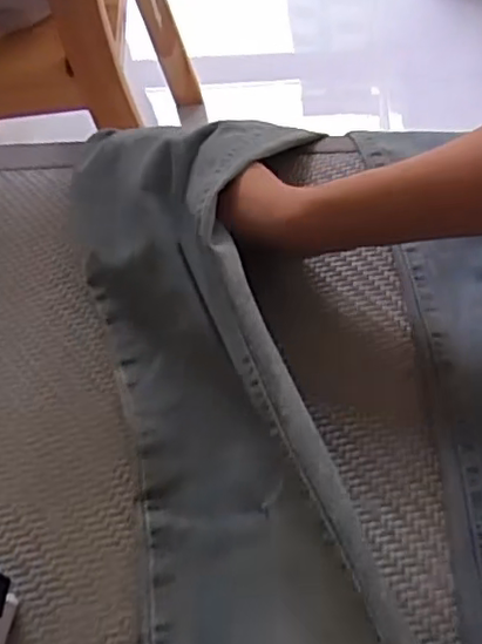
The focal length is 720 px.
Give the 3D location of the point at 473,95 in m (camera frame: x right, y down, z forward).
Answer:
(0.678, -0.658, 1.960)

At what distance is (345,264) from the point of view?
1.698ft

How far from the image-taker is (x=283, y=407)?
403mm

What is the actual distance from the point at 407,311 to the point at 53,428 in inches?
9.56

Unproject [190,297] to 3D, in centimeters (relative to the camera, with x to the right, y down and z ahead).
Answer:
(-3.1, -1.8, 47.8)

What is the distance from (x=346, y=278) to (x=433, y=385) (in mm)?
99

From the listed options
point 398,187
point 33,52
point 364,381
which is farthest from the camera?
point 33,52

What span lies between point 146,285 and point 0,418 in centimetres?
12.6

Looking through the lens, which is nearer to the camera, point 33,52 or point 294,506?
point 294,506

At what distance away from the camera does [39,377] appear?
52.5 centimetres

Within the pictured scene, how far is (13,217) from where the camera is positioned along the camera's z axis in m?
0.582

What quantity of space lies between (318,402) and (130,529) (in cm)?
13.0

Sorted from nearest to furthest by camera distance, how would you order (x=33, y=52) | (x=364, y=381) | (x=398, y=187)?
(x=398, y=187), (x=364, y=381), (x=33, y=52)

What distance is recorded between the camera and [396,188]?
16.77 inches

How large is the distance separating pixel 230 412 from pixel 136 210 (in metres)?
0.151

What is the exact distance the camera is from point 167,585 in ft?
1.448

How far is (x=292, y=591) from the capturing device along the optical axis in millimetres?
431

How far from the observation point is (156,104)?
2754mm

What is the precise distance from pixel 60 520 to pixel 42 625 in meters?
0.053

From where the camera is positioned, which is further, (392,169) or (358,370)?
(358,370)

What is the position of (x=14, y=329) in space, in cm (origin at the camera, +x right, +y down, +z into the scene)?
(-15.5, 0.0, 54.6)

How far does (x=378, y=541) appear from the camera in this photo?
437 millimetres
